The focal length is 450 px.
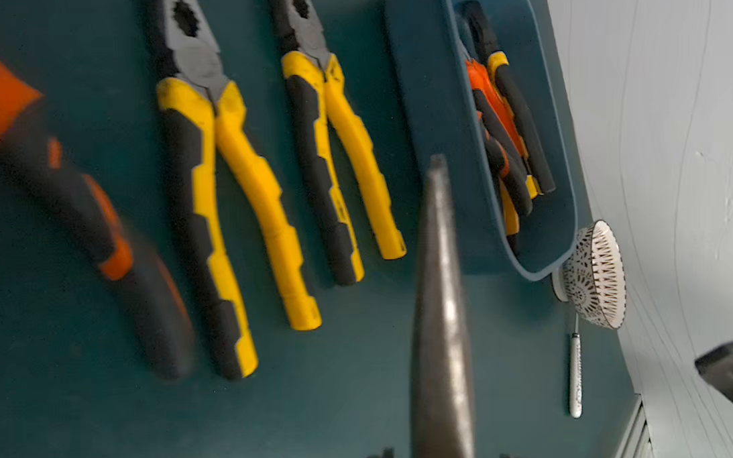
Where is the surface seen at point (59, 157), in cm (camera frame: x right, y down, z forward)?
(-10.0, -2.2, 17.3)

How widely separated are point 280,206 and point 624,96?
1.967 ft

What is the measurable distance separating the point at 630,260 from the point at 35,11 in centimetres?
70.6

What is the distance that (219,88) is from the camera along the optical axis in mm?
220

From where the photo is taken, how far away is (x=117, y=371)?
0.188 meters

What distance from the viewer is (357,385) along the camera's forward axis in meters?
0.265

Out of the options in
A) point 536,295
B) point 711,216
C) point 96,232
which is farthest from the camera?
point 711,216

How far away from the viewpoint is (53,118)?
0.189 metres

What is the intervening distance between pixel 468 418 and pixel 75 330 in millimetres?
163

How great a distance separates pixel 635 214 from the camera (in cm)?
62.7

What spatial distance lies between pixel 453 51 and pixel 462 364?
25.6cm

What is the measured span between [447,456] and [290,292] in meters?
0.171

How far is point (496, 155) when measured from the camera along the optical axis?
34.4 centimetres

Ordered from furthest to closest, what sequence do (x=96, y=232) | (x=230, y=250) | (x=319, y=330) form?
(x=319, y=330)
(x=230, y=250)
(x=96, y=232)

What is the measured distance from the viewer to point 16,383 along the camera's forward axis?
0.169 metres

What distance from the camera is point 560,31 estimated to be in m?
0.667

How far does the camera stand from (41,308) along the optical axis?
177 mm

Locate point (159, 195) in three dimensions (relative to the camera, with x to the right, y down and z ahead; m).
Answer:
(-0.084, -0.013, 0.210)

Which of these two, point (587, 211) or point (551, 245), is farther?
point (587, 211)

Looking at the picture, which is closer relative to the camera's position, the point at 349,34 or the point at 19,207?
the point at 19,207

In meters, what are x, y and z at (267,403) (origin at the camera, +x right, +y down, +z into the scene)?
(-0.044, 0.078, 0.227)

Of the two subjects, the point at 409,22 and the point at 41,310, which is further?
the point at 409,22

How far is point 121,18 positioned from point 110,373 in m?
0.135
